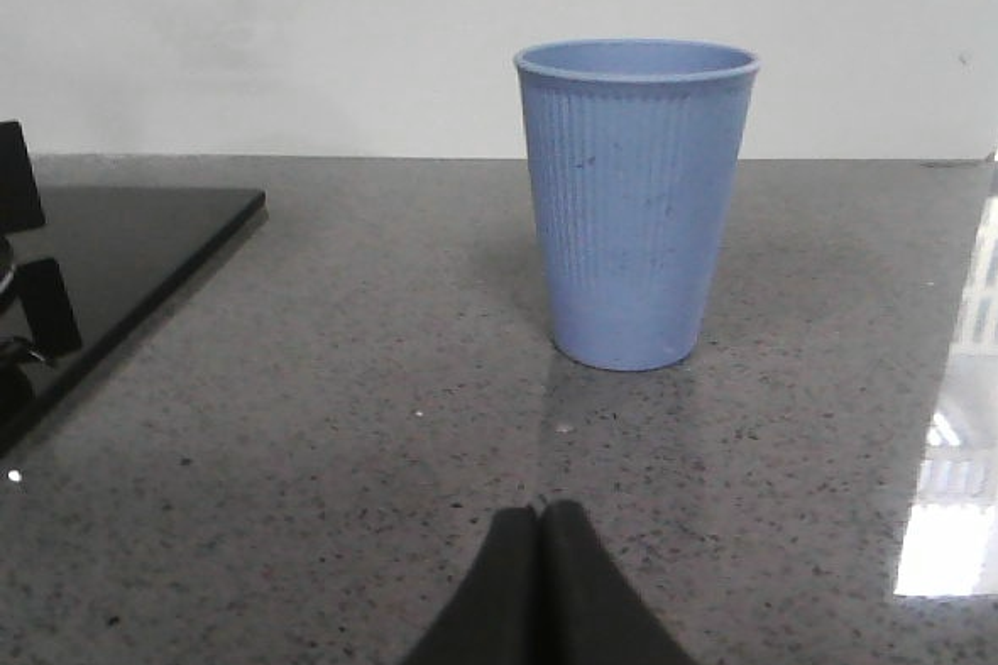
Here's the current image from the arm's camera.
Prompt: What forward distance along the approach axis separates the fingertips from the pale blue cup at (636, 198)? (in millimeters)
Response: 169

Prompt: aligned with the pale blue cup at (636, 198) within 20 millimetres? Write 1 for yes and 0 for no.
Response: 0

